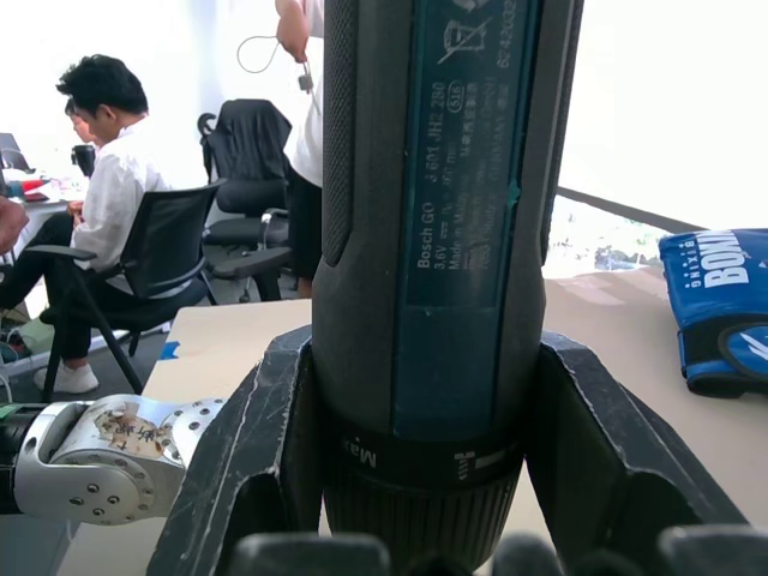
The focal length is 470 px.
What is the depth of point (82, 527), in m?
0.297
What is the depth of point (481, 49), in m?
0.056
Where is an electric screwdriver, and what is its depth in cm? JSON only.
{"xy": [447, 95], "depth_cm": 5.7}
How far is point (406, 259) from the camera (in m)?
0.062
